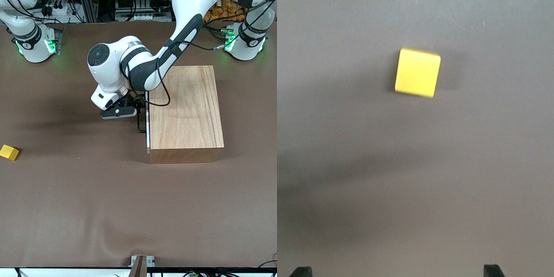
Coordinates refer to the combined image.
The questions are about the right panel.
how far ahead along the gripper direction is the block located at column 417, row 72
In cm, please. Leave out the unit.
22.3

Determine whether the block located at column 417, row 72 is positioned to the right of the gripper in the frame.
yep

